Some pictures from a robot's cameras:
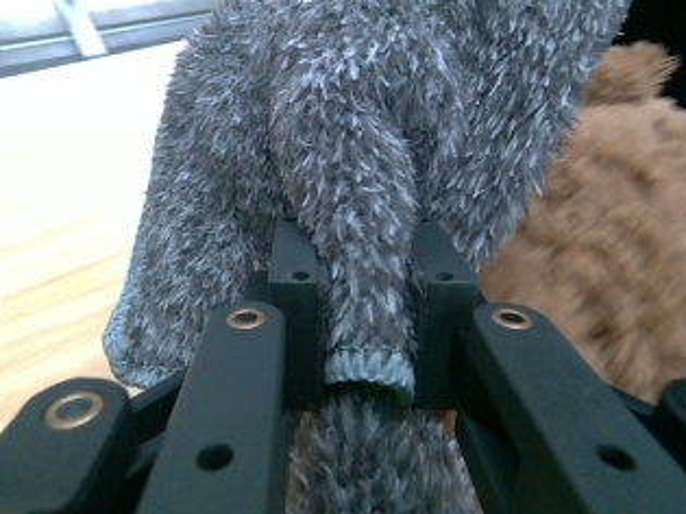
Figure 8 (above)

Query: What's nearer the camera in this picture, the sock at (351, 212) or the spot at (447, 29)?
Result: the sock at (351, 212)
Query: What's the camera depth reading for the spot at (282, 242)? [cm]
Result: about 9.2 cm
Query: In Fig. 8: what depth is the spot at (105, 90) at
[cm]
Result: about 35.3 cm
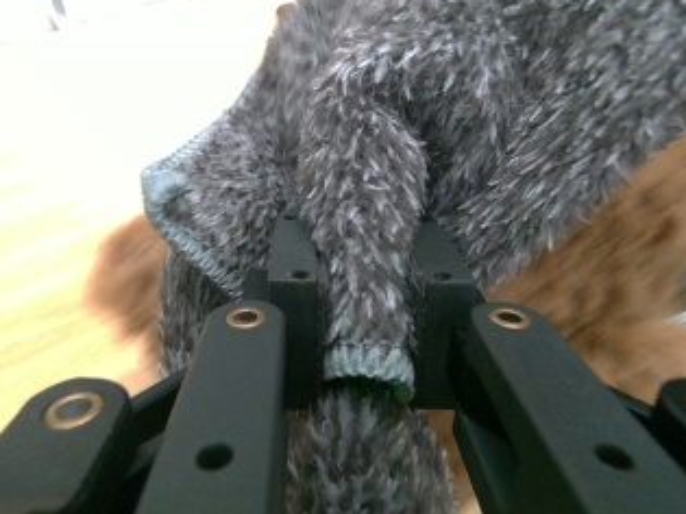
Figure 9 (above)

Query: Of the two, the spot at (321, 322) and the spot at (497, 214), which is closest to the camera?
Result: the spot at (321, 322)
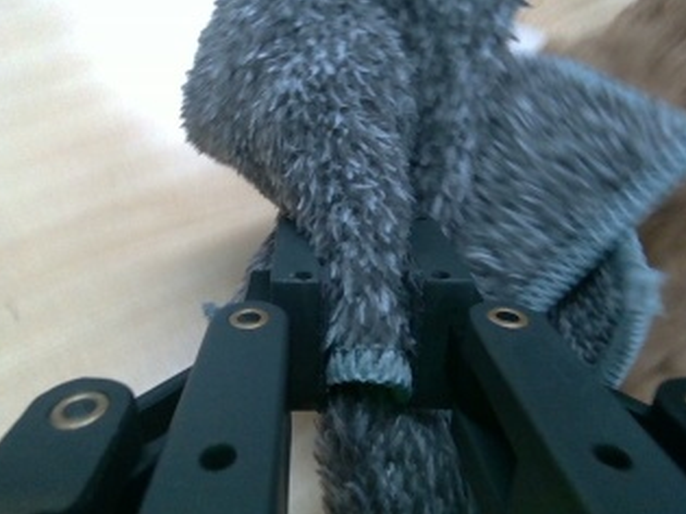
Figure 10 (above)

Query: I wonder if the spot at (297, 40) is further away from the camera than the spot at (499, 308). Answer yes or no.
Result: yes
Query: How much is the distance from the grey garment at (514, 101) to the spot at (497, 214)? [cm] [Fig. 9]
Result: about 2.9 cm
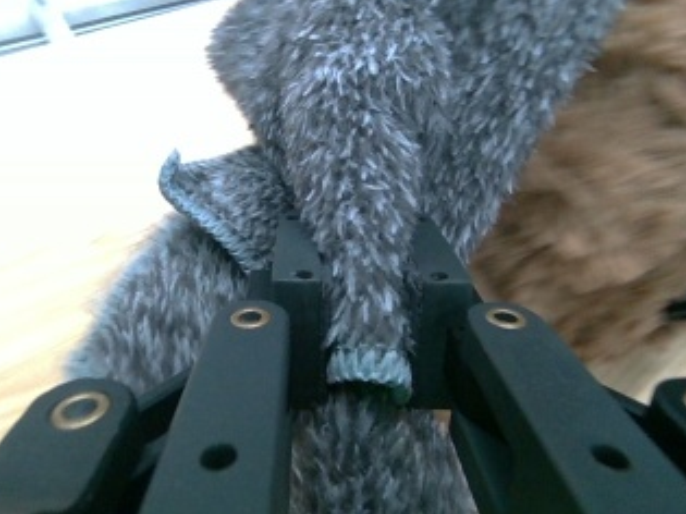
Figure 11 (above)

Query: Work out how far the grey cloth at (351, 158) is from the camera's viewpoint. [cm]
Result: about 9.5 cm
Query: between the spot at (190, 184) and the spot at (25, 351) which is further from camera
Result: the spot at (25, 351)
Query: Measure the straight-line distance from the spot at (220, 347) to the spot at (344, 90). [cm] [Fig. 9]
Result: about 6.1 cm
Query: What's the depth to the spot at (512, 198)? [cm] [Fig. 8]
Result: about 11.0 cm
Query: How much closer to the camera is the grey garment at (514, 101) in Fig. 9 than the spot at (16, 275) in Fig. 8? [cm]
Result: 13.2 cm
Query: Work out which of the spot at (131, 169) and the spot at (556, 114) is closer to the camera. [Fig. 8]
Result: the spot at (556, 114)
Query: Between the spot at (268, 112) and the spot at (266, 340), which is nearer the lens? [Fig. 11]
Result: the spot at (266, 340)
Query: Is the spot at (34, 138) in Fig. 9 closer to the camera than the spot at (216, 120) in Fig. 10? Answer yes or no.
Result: no
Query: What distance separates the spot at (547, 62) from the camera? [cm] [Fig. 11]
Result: about 10.9 cm
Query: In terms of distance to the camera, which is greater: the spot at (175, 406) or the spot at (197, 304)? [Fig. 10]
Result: the spot at (197, 304)
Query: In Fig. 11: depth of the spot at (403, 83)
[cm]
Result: about 10.2 cm
